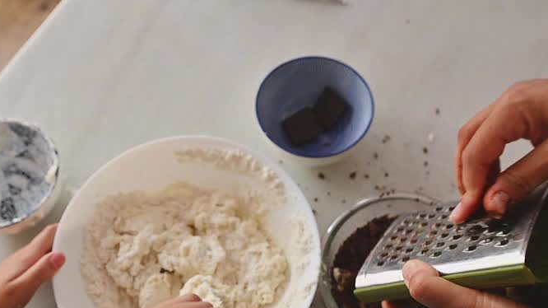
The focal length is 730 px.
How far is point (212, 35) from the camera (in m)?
0.808
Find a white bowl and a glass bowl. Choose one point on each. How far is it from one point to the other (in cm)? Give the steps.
White bowl: pixel (201, 175), depth ≈ 69.6 cm
Glass bowl: pixel (341, 235), depth ≈ 68.3 cm
Offset in the image plane ≈ 14.4 cm
Depth offset = 69.6 - 68.3 = 1.3 cm
Distance = √(offset in the image plane² + depth offset²) = √(14.4² + 1.3²) = 14.5 cm
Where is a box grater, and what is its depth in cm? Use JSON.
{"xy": [474, 245], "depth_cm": 54.4}
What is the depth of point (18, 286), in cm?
65.6
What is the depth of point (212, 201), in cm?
68.6
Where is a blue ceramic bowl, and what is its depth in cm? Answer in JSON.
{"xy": [305, 93], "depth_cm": 75.8}
